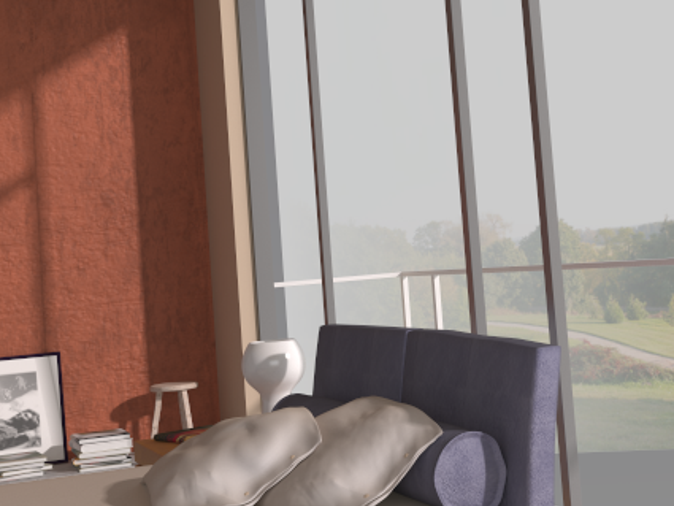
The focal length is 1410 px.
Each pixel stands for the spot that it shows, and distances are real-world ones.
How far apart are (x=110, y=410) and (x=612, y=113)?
1709cm

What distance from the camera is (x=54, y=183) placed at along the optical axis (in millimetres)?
7433

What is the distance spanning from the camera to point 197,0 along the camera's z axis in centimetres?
759

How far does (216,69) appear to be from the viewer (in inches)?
287

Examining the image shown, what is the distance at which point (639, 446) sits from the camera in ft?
76.2

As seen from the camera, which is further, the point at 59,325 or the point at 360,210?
the point at 360,210

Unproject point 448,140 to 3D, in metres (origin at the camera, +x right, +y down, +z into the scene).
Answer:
(1.93, -1.95, 24.33)

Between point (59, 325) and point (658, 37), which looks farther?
point (658, 37)

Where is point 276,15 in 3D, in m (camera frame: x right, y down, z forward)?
(-1.10, -4.32, 25.47)

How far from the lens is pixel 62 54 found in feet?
24.5

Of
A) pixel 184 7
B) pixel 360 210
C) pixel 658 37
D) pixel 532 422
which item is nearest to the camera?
pixel 532 422

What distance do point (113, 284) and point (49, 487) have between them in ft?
10.6

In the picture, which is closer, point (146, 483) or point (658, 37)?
point (146, 483)

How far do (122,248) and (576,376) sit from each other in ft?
55.8

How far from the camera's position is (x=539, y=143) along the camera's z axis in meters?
4.11

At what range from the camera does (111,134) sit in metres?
7.53

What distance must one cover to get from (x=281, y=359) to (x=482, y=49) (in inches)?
775

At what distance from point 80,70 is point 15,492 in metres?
3.61

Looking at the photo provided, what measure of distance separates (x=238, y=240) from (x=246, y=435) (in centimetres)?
347

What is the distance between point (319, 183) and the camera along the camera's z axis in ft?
20.4

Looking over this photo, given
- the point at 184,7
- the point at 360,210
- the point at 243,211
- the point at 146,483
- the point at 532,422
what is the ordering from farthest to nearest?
the point at 360,210 > the point at 184,7 > the point at 243,211 > the point at 146,483 > the point at 532,422

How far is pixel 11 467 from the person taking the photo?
6.86m

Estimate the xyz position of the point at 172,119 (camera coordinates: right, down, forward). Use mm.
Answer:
(-881, -718, 7627)
